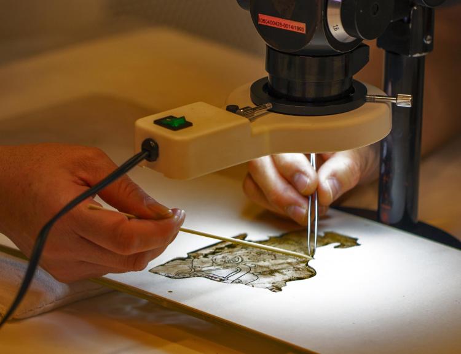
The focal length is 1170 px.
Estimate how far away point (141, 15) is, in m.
1.08
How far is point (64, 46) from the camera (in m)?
1.10
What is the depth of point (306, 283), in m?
0.77
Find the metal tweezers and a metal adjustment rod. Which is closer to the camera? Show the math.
Metal tweezers: pixel (316, 216), depth ≈ 79.5 cm
Metal adjustment rod: pixel (391, 99), depth ≈ 69.5 cm
Depths: 69.5 < 79.5
Closer to the camera: metal adjustment rod
